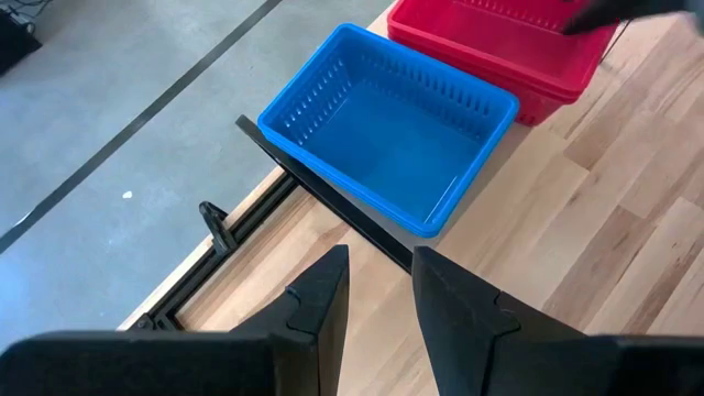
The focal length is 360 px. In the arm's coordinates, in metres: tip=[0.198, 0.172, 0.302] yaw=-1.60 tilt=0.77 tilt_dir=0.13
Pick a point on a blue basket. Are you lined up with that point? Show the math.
Blue basket: pixel (392, 125)
Where the gripper would land if it went straight down: (410, 329)
Error right in the image ≈ -0.007 m
Error up in the image ≈ 0.245 m
Image right, in the arm's axes = (cos(yaw), sin(yaw)) = (cos(-1.60), sin(-1.60)) = (-0.029, -1.000)
Image up, in the arm's axes = (-sin(yaw), cos(yaw)) = (1.000, -0.029)
Move = error right * image right + error up * image up = -0.007 * (-0.029, -1.000) + 0.245 * (1.000, -0.029) = (0.245, 0.000) m
New position = tip + move = (0.198, 0.172) + (0.245, 0.000) = (0.443, 0.172) m
Length of the move = sqrt(0.245^2 + 0.000^2) = 0.245 m
Lined up (within 0.02 m)? 0.245 >= 0.02, so no
